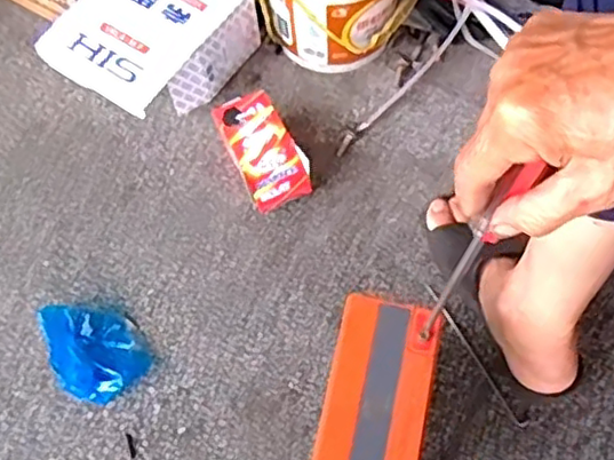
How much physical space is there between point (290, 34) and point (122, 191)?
0.261 meters

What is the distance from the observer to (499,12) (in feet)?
2.683

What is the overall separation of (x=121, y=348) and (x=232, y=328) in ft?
0.364

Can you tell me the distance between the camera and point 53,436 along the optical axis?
2.210ft

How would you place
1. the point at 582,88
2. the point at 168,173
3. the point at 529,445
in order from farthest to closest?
1. the point at 168,173
2. the point at 529,445
3. the point at 582,88

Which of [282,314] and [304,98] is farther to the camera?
[304,98]

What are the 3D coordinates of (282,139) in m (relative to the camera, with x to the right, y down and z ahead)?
(-0.025, -0.095, 0.747)

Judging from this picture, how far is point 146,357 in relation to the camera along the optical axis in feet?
2.313

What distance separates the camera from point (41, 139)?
82.8 cm

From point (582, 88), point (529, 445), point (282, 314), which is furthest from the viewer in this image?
point (282, 314)

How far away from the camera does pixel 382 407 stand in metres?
0.512

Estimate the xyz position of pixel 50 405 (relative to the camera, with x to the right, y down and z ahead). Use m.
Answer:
(-0.249, 0.171, 0.688)

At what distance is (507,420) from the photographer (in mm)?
664

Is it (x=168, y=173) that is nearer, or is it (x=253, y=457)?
(x=253, y=457)

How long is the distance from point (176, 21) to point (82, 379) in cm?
39.0

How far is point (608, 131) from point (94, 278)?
1.933 ft

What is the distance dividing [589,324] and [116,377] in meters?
0.475

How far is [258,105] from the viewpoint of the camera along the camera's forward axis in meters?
0.765

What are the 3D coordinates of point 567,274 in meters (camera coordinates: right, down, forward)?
(0.196, 0.033, 0.527)

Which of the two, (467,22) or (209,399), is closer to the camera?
(209,399)

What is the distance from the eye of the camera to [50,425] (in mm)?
679

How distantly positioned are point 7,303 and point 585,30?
2.081 ft

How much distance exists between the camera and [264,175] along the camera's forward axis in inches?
29.14
